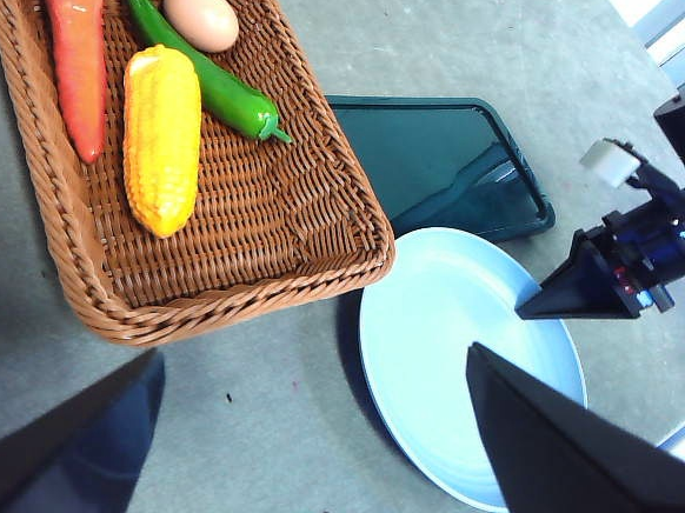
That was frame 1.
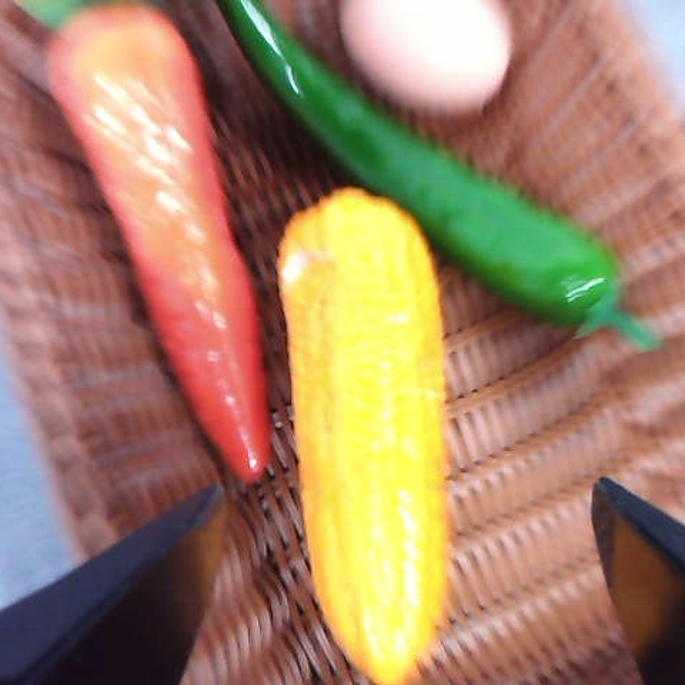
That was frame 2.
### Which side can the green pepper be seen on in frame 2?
Right.

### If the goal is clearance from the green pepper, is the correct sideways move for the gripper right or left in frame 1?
Right.

